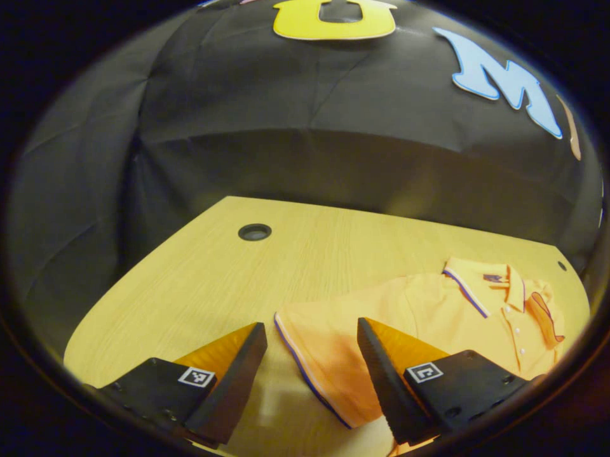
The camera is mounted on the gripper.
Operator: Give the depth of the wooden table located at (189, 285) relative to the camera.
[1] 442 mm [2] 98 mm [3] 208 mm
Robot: [3]
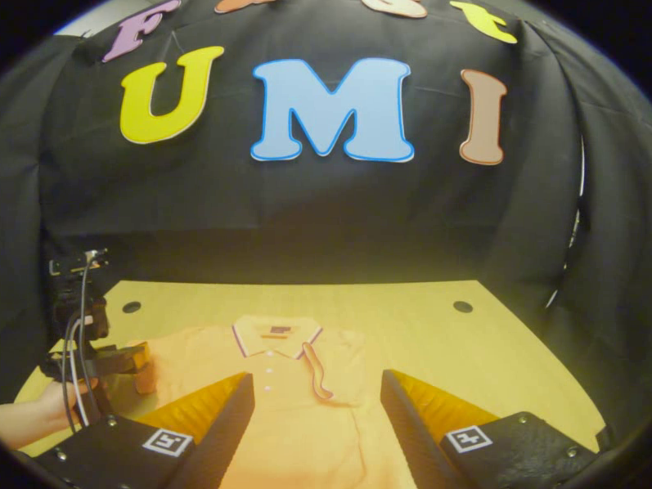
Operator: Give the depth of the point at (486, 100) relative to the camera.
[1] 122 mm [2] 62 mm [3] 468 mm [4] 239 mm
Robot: [3]
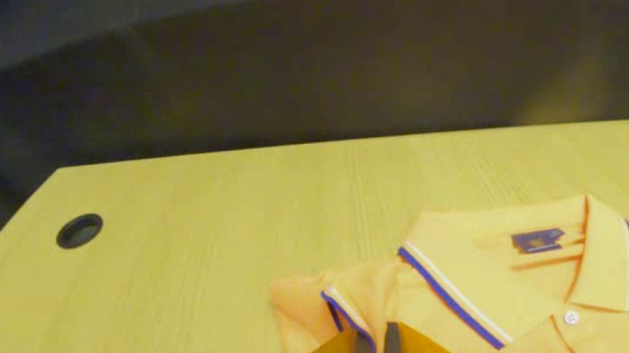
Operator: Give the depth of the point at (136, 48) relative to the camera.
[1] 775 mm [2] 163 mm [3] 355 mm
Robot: [3]
